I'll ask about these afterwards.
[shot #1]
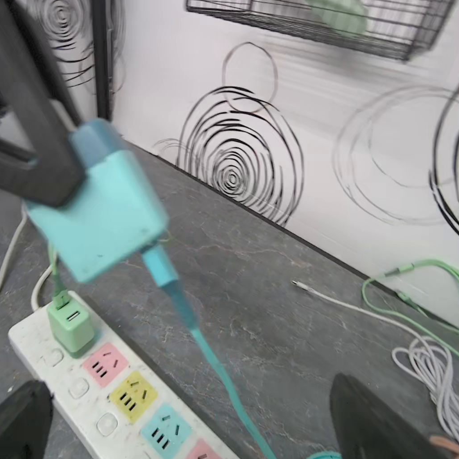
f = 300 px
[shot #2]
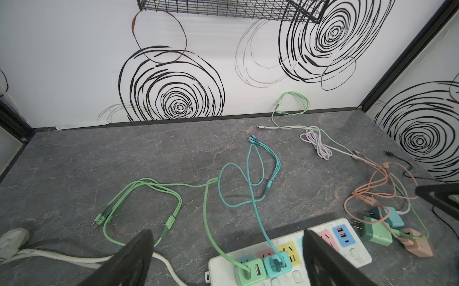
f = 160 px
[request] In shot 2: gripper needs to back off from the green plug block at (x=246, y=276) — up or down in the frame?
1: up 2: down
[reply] 1
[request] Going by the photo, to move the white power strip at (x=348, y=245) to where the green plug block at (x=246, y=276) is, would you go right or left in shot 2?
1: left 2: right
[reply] 1
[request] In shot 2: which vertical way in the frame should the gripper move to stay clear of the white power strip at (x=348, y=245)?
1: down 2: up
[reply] 2
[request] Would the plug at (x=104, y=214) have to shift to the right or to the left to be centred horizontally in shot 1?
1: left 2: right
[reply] 2
